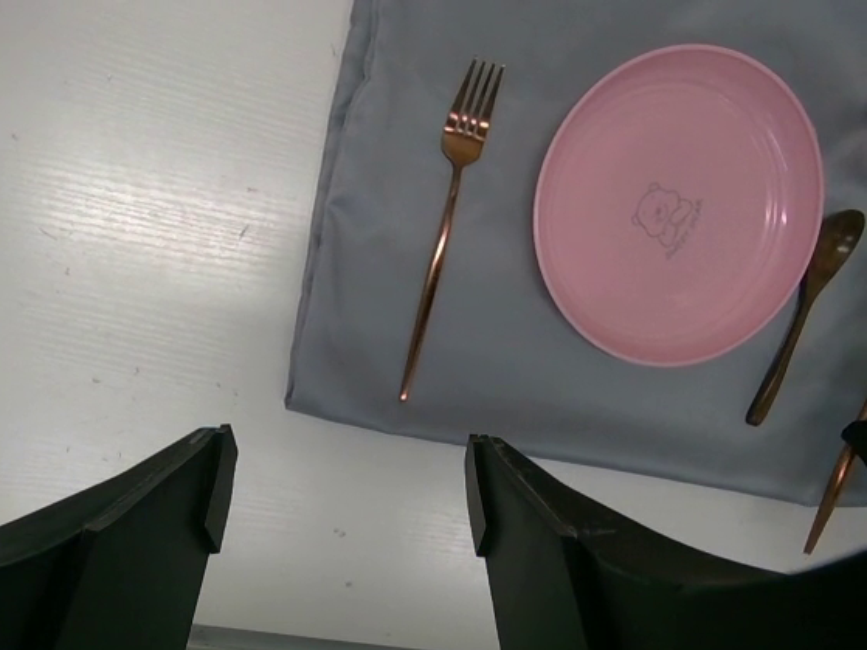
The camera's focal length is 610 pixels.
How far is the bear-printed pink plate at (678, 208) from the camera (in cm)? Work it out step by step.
Actual size ≈ 20.1 cm
Opposite edges: (606, 349), (751, 59)
Size in the image = √((751 - 606)² + (349 - 59)²) = 324 px
Distance = focal length × actual size / size in the image = 610 × 20.1 / 324 = 37.8 cm
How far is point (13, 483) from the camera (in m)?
0.388
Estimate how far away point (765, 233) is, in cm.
41.4
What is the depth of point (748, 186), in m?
0.408
